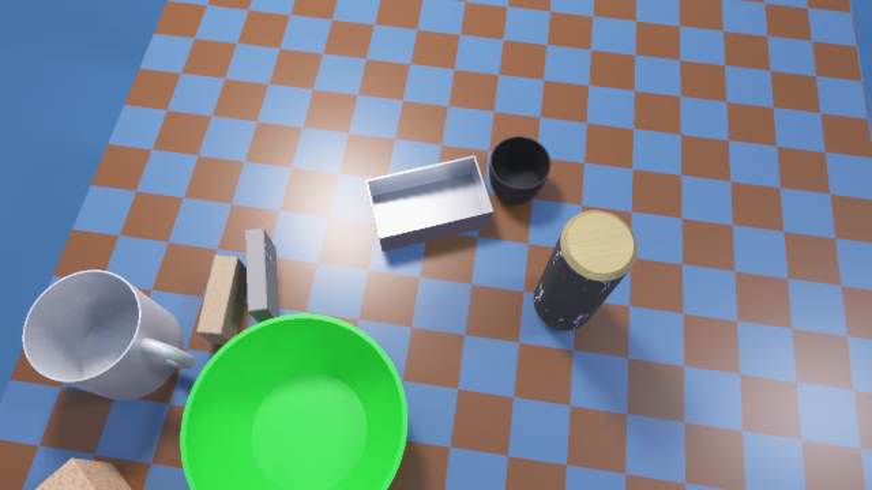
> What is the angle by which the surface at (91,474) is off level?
about 89°
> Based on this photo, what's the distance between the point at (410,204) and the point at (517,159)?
about 11 centimetres
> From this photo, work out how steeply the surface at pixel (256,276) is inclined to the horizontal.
about 0°
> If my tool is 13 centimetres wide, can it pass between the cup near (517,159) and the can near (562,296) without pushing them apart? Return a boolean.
false
